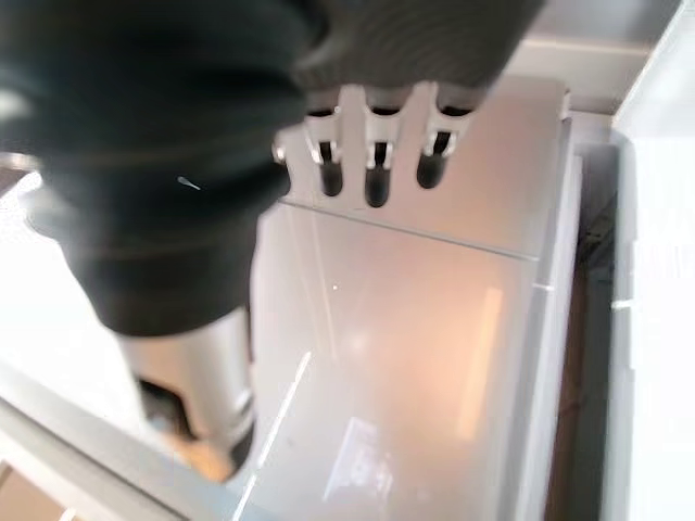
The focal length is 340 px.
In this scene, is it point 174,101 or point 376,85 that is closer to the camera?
point 174,101

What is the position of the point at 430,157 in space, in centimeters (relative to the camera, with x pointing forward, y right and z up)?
(17.4, 5.0, 6.0)

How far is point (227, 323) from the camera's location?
68mm

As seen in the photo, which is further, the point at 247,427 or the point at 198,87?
the point at 247,427

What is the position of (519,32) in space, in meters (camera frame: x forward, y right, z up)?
(0.078, 0.043, 0.056)

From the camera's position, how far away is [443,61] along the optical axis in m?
0.08

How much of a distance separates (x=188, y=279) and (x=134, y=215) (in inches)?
0.52

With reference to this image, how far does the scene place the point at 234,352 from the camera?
75 mm

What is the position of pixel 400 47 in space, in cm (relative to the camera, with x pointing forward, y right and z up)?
(7.5, 1.5, 5.0)

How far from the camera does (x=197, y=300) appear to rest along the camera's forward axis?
0.200ft

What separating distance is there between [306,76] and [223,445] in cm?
9.7

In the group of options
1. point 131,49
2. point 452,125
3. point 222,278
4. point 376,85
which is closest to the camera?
point 131,49

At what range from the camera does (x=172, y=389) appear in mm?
71

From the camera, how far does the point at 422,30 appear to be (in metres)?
0.07

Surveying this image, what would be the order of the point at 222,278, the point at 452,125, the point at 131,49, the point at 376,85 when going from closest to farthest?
the point at 131,49 → the point at 222,278 → the point at 376,85 → the point at 452,125

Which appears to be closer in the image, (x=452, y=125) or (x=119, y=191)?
(x=119, y=191)

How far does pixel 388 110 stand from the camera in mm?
150

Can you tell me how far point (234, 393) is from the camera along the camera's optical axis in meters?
0.08

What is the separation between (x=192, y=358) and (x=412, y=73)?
0.08 metres

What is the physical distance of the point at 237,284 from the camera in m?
0.07

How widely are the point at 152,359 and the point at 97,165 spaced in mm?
37

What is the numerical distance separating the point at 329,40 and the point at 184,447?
0.10 m
